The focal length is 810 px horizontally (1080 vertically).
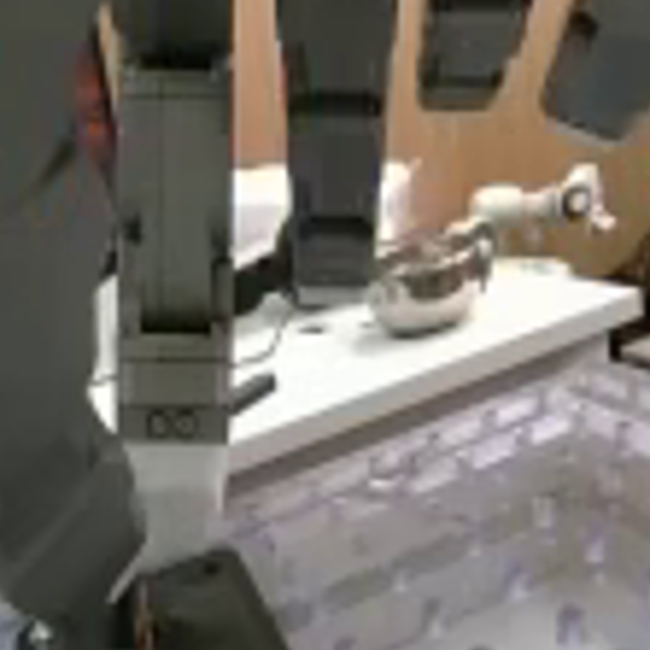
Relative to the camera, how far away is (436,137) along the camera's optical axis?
2725mm

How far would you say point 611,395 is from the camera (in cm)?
31.5

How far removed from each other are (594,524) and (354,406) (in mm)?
391

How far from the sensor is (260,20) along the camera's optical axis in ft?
8.105

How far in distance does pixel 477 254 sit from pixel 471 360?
0.146m

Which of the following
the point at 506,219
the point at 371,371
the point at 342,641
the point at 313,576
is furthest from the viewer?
the point at 506,219

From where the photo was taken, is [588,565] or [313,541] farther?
[313,541]

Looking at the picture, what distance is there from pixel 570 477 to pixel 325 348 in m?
0.512

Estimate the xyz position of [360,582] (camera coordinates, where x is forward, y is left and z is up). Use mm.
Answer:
(232, -10, -57)

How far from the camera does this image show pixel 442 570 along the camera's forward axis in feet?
0.750

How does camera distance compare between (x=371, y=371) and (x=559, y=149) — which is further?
(x=559, y=149)

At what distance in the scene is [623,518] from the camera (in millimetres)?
232

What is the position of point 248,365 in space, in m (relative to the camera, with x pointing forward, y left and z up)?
(0.764, 0.073, -0.030)

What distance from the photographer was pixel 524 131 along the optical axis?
286.9 centimetres

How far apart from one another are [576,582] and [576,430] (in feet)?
0.302

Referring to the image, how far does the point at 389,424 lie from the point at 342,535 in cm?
39.4

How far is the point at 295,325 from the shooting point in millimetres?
876

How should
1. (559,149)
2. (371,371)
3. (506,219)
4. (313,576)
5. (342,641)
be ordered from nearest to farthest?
1. (342,641)
2. (313,576)
3. (371,371)
4. (506,219)
5. (559,149)

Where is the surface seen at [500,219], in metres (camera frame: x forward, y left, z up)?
(2.583, -0.549, 0.245)

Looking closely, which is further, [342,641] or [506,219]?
[506,219]

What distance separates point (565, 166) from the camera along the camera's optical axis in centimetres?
294.5

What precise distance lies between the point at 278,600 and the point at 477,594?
0.058m

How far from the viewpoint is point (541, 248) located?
2958mm
